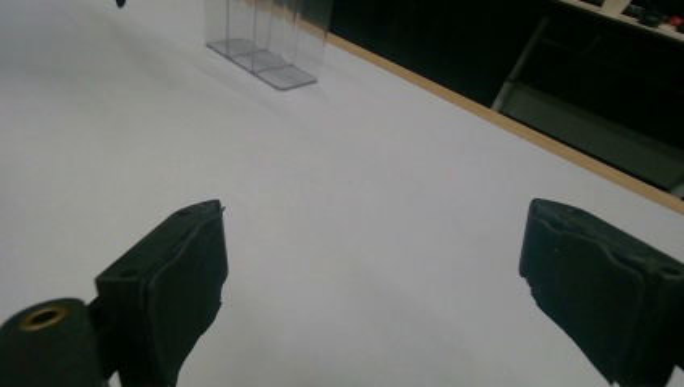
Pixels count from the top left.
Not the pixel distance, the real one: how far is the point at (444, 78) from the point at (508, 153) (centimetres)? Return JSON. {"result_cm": 140.8}
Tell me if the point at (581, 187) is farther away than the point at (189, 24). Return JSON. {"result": false}
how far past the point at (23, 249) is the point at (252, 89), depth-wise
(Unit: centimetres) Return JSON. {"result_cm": 17.3}
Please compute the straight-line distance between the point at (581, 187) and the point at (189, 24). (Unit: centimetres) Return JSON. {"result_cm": 47.2}
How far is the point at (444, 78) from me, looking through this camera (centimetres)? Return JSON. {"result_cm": 163.7}
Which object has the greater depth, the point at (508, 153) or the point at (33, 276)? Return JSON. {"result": "point at (508, 153)"}
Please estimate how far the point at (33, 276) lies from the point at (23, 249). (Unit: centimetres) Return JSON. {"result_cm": 1.8}
